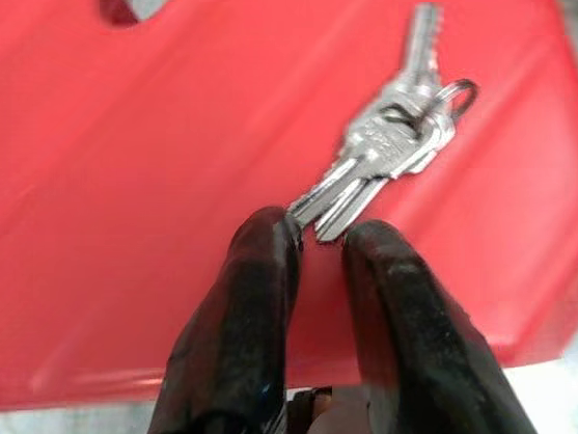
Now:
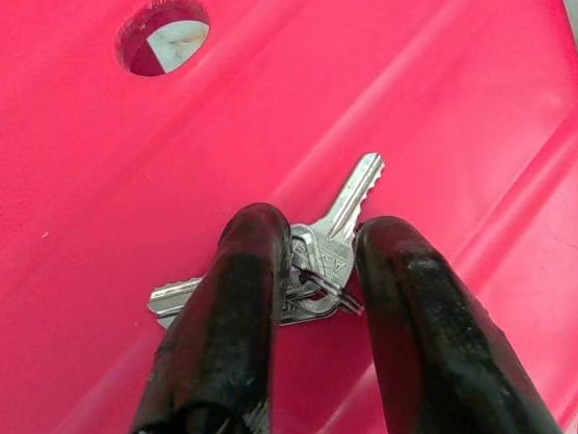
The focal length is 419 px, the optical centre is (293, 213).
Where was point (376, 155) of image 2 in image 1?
moved
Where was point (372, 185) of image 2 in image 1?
moved
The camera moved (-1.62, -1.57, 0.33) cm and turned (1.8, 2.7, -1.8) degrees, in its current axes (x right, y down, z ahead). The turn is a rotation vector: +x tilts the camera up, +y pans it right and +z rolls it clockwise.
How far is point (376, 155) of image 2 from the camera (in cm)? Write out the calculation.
In image 1: it moved, so can't triangulate
Depth ≈ 11.3 cm
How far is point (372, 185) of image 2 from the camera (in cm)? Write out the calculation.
In image 1: it moved, so can't triangulate
Depth ≈ 11.1 cm
